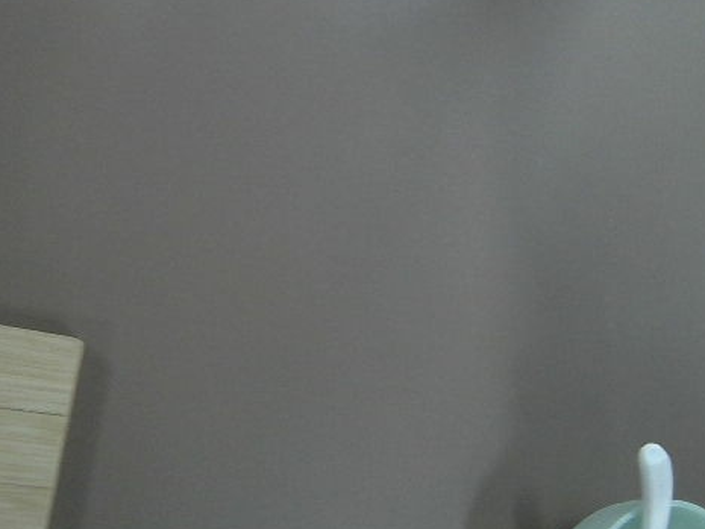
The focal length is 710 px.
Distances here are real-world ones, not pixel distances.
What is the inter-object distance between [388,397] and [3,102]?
0.237m

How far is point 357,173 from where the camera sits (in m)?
0.383

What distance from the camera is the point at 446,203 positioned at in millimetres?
401

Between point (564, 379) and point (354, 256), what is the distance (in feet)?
0.491

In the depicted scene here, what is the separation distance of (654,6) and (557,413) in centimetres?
28.5

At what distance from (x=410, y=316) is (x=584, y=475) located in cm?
14.5

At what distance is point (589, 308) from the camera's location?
0.429 meters

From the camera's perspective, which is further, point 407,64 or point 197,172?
point 407,64

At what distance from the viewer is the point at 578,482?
1.355 ft

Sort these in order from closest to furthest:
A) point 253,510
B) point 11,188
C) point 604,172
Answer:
1. point 11,188
2. point 253,510
3. point 604,172

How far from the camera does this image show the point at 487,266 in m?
0.406

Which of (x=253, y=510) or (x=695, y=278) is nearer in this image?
(x=253, y=510)

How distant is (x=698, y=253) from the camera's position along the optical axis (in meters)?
0.466

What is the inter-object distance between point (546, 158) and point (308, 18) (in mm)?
165

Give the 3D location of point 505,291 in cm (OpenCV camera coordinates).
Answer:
(8.9, 1.6, 40.9)

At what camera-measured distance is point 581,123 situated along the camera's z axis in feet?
1.450

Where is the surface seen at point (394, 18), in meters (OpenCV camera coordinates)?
(0.024, -0.141, 0.402)

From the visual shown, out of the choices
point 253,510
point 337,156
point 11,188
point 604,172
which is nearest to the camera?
point 11,188

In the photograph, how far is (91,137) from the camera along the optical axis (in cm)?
33.7

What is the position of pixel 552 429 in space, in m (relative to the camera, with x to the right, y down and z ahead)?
(0.116, 0.096, 0.411)

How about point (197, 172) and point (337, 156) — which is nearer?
point (197, 172)

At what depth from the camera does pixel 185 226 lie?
34.8 centimetres

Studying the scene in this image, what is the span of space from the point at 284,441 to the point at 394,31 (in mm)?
235
